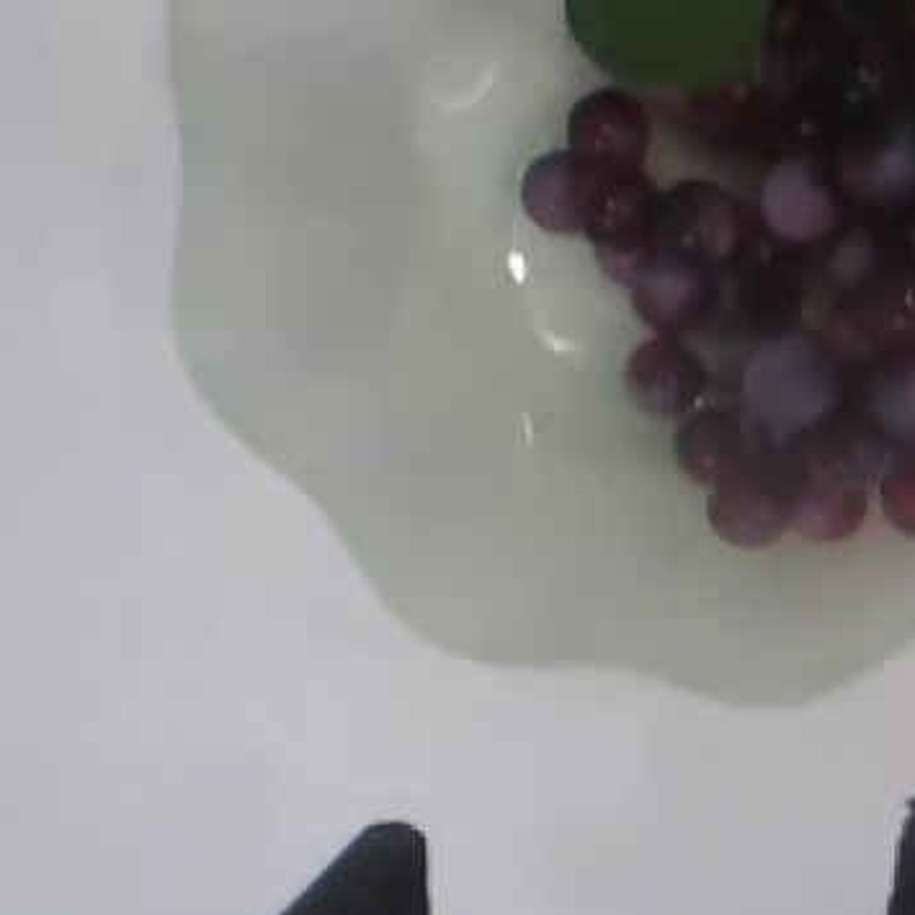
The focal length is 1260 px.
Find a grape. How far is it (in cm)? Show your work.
Position in the image: (604, 122)
Opposite edges: (569, 117), (648, 132)
Span in the image = sqrt((648 - 569)^2 + (132 - 117)^2) = 80 px
Physical span: about 1.8 cm
Depth = focal length * physical span / span in the image = 1260 * 1.8 / 80 = 28.4 cm
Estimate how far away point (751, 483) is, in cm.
27.6
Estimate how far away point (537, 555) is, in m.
0.295
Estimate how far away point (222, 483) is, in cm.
32.3
